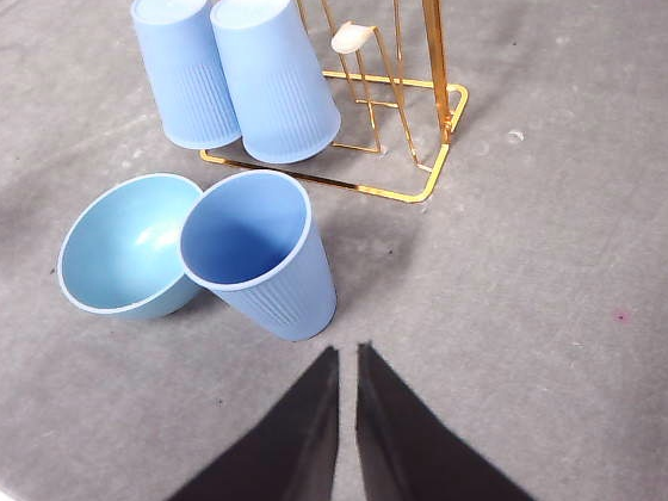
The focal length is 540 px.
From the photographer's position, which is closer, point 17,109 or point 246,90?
point 246,90

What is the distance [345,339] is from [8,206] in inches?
15.19

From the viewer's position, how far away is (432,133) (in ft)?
1.48

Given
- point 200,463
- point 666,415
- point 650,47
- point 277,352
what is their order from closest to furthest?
point 666,415 → point 200,463 → point 277,352 → point 650,47

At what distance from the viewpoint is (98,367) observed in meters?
0.42

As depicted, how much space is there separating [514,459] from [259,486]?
0.908 ft

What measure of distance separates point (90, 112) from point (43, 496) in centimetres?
39.3

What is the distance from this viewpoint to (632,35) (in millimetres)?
448

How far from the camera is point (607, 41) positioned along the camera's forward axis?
0.45 m

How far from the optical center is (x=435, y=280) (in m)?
0.38

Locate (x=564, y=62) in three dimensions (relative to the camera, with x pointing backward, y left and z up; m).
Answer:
(-0.452, -0.197, 0.160)

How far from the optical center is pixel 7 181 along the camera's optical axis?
0.57 m

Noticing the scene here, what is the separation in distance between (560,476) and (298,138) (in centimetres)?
27.8

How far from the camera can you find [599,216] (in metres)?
0.37

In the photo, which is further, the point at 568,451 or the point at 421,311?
the point at 421,311

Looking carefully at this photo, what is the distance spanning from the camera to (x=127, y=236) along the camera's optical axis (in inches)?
17.64

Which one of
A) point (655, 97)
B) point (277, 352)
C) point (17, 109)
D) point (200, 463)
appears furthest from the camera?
point (17, 109)

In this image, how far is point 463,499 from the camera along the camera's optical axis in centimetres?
6.8

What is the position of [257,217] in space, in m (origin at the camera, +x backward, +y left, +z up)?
(-0.354, 0.051, 0.022)

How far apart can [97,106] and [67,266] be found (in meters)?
0.26

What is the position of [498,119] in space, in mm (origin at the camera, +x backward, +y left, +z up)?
(-439, -135, 108)

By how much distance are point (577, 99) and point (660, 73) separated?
0.217 feet

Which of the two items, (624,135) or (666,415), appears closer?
(666,415)
